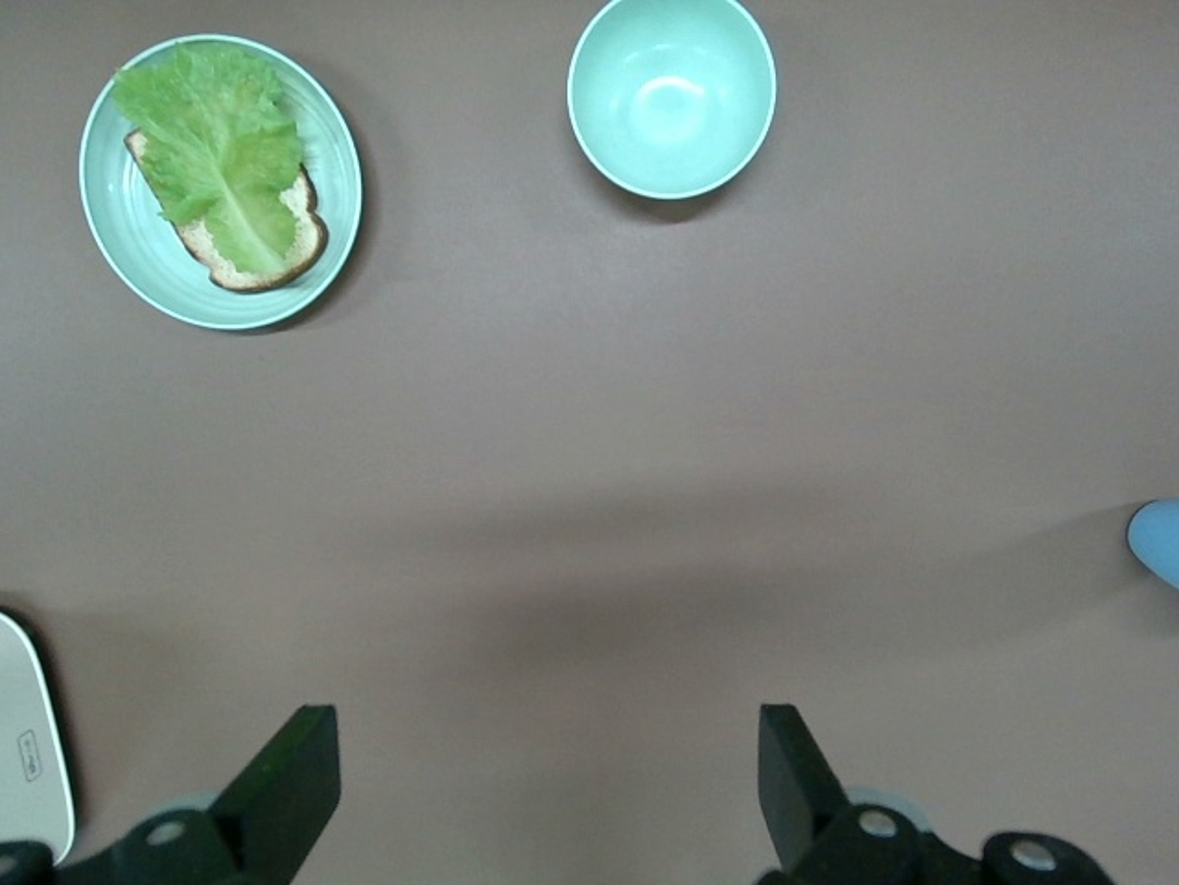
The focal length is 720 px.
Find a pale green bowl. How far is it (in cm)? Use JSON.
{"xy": [671, 98], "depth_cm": 49.5}
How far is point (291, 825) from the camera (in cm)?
12.8
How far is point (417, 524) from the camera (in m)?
0.555
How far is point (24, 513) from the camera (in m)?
0.558
